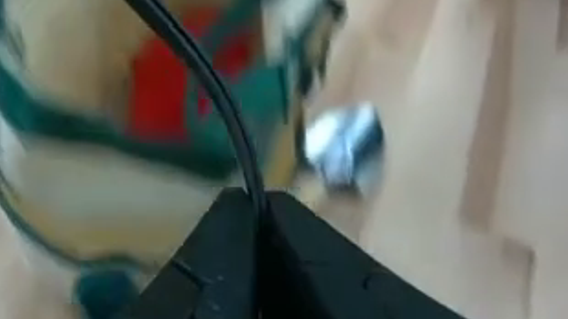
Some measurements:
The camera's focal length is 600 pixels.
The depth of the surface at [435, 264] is 343 mm.
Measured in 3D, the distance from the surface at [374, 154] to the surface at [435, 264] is 75 mm.
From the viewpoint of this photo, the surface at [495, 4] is 487 mm away.
